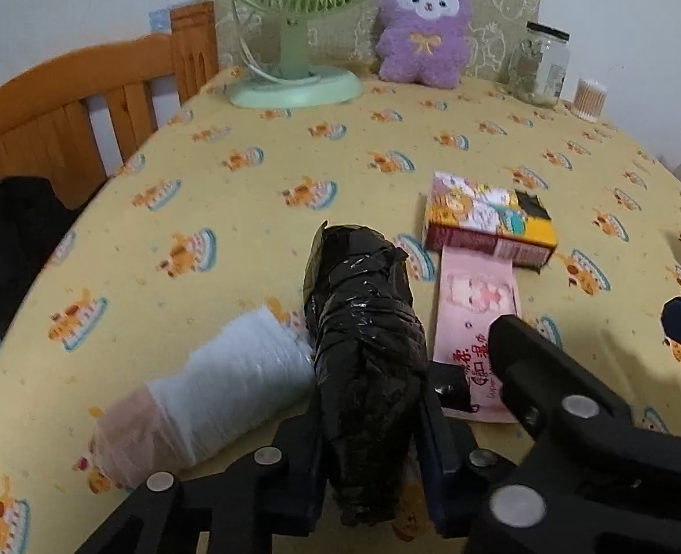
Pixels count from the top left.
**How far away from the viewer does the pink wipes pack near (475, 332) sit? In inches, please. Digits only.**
5.6

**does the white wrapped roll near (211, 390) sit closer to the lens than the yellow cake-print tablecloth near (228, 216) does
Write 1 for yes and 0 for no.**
1

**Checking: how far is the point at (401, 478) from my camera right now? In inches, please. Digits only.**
3.5

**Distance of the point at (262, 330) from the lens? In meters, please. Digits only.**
0.128

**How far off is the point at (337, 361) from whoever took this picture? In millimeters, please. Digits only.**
92

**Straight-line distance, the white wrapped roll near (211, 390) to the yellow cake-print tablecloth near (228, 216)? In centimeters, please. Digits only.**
13.1

